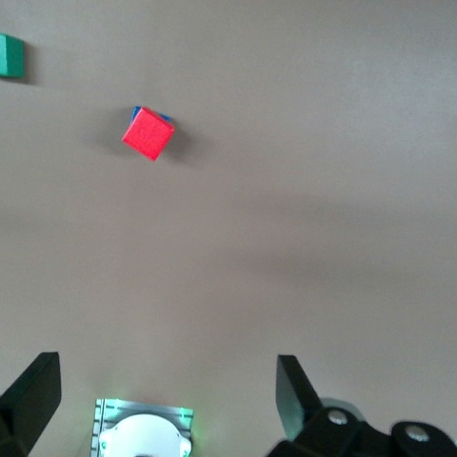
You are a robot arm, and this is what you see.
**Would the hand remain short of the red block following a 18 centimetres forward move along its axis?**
yep

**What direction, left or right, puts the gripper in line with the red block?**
left

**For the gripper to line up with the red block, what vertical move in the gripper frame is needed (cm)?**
up: 14.6 centimetres

